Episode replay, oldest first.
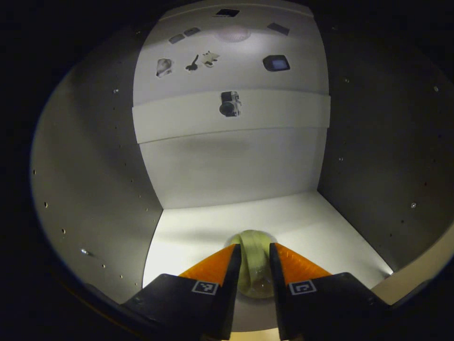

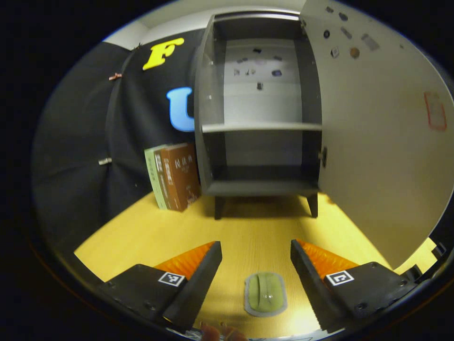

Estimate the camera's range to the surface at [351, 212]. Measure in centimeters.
21.3 centimeters

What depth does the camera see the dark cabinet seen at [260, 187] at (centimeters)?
45.6 centimeters

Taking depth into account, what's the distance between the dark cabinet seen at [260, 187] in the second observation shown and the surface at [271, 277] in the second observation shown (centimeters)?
30.1 centimeters

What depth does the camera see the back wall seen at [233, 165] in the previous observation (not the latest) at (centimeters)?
29.1 centimeters

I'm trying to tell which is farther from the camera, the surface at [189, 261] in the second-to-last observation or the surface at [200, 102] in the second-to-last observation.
the surface at [200, 102] in the second-to-last observation

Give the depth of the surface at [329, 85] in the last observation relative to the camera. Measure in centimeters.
26.2 centimeters

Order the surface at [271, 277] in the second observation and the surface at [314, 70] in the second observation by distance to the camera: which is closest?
the surface at [271, 277] in the second observation

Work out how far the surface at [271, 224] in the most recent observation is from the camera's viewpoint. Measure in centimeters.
45.2 centimeters

